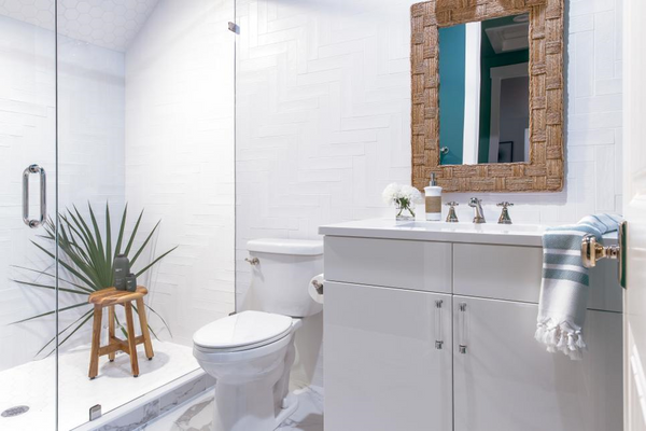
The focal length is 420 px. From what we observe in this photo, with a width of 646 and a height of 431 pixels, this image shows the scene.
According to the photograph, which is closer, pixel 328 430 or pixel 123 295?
pixel 328 430

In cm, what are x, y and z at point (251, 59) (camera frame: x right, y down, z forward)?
(-40, -88, 237)

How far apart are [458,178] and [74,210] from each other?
1796mm

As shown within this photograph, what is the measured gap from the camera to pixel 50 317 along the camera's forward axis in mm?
2039

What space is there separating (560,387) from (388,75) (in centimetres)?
141

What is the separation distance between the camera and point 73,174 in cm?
203

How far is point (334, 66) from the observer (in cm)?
210

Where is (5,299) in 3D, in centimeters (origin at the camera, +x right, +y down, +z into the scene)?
(-148, 39, 196)

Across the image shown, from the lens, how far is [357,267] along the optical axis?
1471 mm

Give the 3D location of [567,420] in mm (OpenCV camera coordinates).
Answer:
(676, 566, 1160)

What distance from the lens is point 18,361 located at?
1961 millimetres

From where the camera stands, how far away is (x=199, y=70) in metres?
2.46

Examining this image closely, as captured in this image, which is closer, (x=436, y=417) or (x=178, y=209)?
(x=436, y=417)

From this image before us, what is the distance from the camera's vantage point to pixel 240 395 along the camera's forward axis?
67.8 inches

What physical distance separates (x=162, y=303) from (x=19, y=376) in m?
0.72

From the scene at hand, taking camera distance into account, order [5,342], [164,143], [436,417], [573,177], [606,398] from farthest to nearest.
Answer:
[164,143], [5,342], [573,177], [436,417], [606,398]

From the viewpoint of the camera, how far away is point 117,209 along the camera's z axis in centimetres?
221

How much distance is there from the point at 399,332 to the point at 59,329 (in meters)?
1.68

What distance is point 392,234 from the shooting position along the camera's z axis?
140 centimetres

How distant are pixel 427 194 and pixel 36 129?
5.85 feet

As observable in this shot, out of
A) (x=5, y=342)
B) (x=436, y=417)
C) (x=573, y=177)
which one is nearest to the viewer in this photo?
(x=436, y=417)

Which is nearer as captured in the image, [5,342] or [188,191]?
[5,342]

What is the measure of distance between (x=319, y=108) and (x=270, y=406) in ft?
4.67
